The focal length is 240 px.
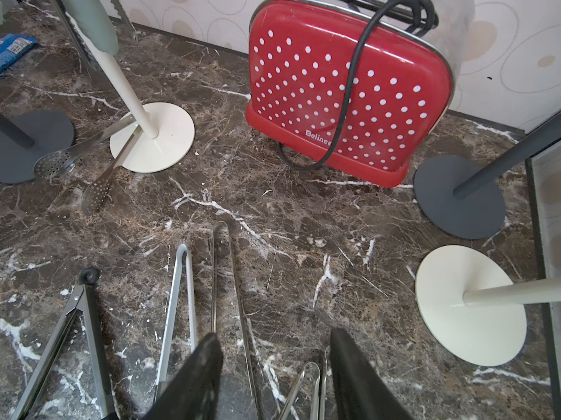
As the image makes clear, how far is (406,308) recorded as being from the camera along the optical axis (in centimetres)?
31.4

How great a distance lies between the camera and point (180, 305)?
0.981 feet

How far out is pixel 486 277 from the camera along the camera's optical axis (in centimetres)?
33.0

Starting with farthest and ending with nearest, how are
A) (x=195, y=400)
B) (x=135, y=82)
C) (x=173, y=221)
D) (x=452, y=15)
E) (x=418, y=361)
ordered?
(x=135, y=82)
(x=173, y=221)
(x=418, y=361)
(x=452, y=15)
(x=195, y=400)

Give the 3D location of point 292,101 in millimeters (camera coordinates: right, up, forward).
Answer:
(16, 138, 320)

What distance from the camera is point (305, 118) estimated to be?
33.1 cm

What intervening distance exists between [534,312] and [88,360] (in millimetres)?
566

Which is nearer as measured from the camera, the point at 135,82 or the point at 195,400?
the point at 195,400

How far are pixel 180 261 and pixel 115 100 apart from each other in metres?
0.332

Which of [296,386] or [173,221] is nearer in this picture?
[296,386]

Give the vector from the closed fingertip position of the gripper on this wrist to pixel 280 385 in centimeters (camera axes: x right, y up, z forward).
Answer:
(0.1, -14.0, 17.8)

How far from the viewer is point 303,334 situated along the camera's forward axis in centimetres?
29.5

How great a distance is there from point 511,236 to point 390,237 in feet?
0.607

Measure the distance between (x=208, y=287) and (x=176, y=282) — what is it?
0.134 ft

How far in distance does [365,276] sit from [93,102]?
546 millimetres

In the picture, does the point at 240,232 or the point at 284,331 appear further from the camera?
the point at 240,232

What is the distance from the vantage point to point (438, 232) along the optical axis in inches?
14.06

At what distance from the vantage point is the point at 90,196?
13.85 inches

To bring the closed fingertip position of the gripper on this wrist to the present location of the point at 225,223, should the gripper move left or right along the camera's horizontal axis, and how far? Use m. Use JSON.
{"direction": "left", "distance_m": 0.079}

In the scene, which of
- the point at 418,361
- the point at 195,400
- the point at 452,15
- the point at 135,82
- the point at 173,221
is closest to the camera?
the point at 195,400

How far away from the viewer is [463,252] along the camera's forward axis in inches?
13.44

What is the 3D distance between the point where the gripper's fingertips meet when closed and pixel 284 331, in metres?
0.220

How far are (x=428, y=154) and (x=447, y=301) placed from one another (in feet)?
0.745

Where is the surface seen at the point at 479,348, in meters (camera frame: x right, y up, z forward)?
(0.245, -0.159, 0.296)

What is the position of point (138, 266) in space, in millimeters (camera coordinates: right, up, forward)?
(-194, -72, 316)

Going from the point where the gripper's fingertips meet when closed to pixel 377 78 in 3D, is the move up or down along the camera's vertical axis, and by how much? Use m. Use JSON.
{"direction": "up", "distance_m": 0.178}

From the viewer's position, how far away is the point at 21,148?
0.373m
